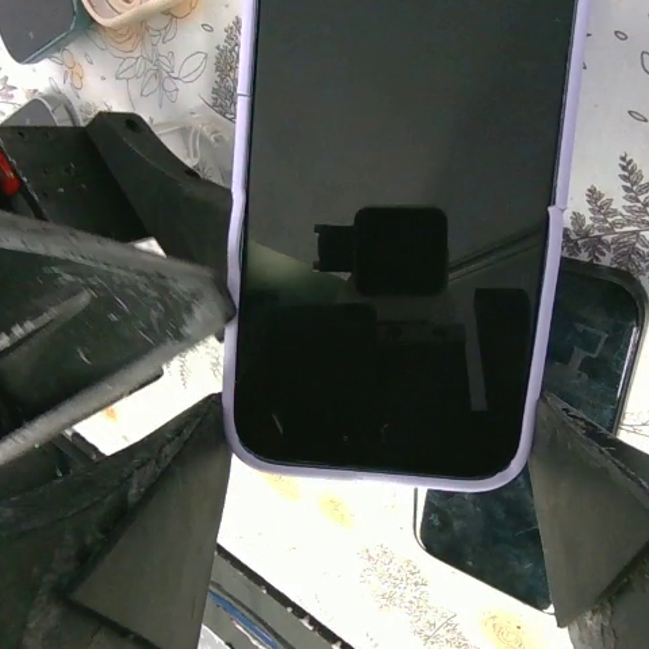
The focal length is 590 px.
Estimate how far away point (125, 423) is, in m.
0.42
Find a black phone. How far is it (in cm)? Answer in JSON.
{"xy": [403, 115], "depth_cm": 12.1}
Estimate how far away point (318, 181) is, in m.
0.13
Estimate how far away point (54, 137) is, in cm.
21.0
